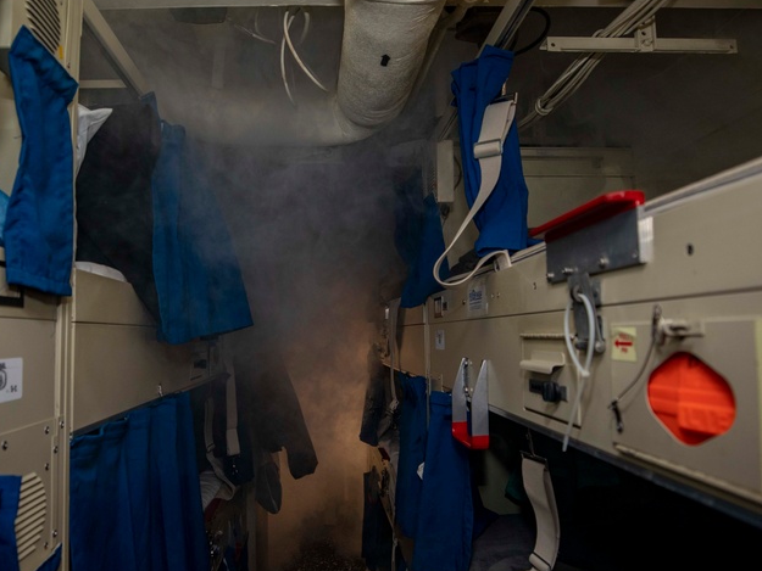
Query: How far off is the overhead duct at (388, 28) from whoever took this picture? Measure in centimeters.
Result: 136.8 centimeters
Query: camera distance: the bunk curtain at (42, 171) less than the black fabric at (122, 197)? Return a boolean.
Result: True
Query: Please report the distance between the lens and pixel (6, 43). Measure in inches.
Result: 42.5 inches
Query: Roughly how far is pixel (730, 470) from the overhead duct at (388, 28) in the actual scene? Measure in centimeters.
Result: 104.3 centimeters
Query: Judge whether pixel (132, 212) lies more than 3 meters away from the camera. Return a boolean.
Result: False
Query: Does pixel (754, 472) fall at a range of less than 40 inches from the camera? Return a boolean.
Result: True
